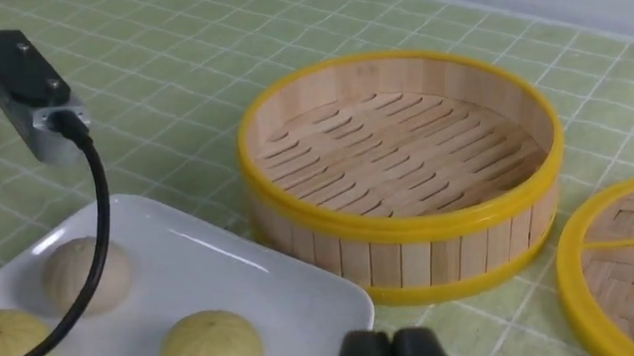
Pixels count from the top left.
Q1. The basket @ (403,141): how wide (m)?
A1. 0.201

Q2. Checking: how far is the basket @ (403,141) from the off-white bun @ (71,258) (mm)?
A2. 255

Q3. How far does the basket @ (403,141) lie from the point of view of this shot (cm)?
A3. 61.3

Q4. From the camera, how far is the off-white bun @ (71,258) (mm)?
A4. 486

